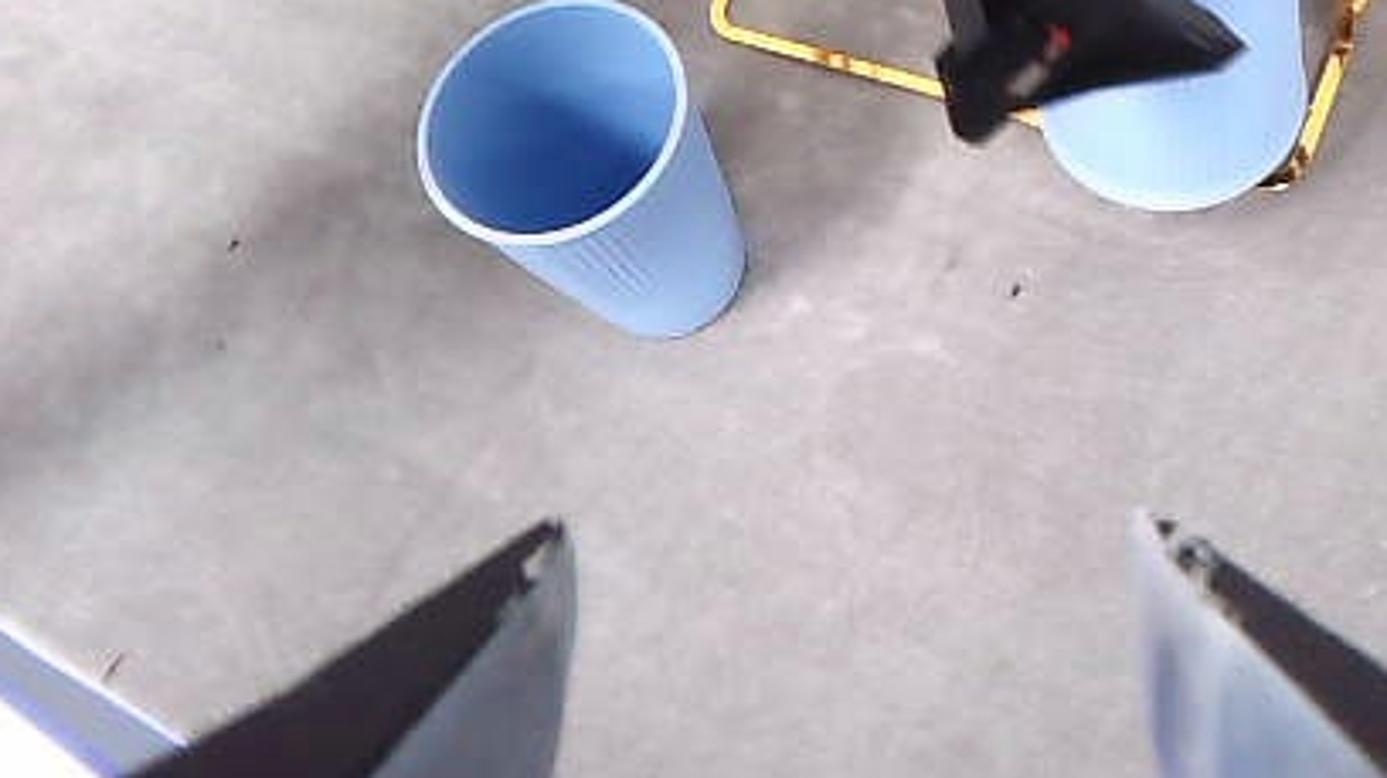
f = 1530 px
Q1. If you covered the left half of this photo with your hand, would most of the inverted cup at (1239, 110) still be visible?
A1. yes

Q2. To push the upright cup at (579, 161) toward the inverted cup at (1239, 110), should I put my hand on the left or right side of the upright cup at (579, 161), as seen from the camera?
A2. left

